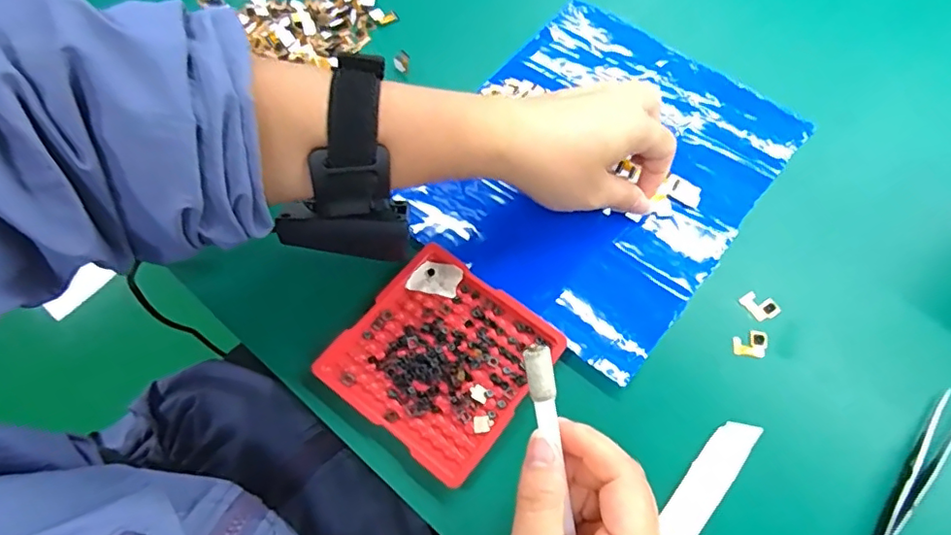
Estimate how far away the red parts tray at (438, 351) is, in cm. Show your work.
Endpoints: (370, 306), (513, 417)
Real size ≈ 9.9 cm
Size in the image = sqrt((513 - 370)^2 + (417 - 306)^2) = 181 px
Focal length ≈ 560 px
Depth = focal length * real size / size in the image = 560 * 9.9 / 181 = 30.6 cm
